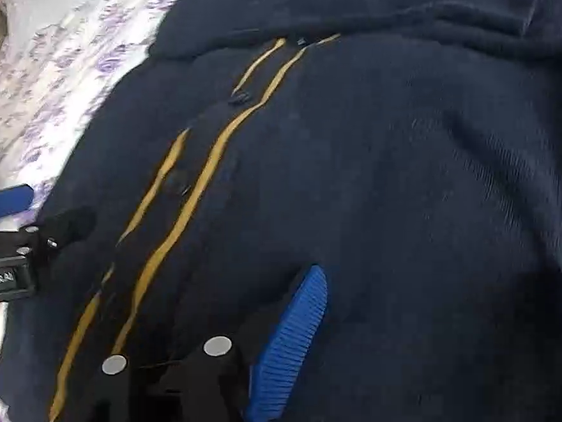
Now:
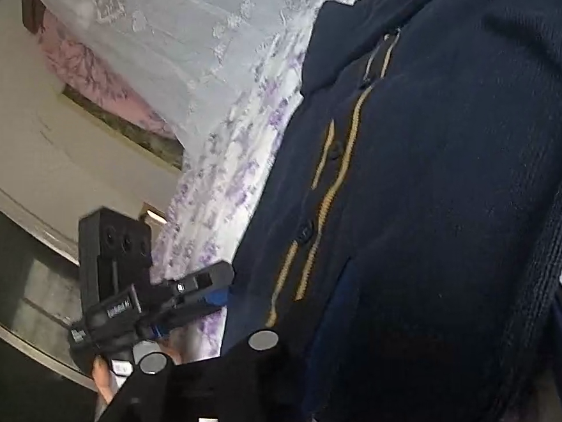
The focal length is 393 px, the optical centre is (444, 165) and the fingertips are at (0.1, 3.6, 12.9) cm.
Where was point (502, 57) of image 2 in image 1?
[455, 174]
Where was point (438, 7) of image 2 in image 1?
[370, 47]
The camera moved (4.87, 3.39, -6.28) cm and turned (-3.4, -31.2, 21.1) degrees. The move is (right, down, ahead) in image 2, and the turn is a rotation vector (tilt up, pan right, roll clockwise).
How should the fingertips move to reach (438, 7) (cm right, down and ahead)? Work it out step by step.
Same point in image 1: (370, 47)
Lens distortion: small
Without the rotation = (370, 47) rotated by (3.4, 31.2, -21.1) degrees = (541, 14)
Parallax in x = 541 − 438 = 103 px
Pixels from centre = 541 − 444 = 97 px
Depth = (focal length × move right − pixels from centre × move ahead) / parallax = (393 × 4.87 − 97 × (-6.28)) / 103 = (1913.91 − (-609.16)) / 103 = 2523.07 / 103 = 24.5 cm
Right of the camera ≈ -0.4 cm
Down from the camera ≈ -10.4 cm
From the fingertips = (right, down, depth) − fingertips = (-0.4, -10.4, 24.5) − (0.1, 3.6, 12.9) = (-0.5, -14.0, 11.6) cm
Would closing now pinch that exact spot? no
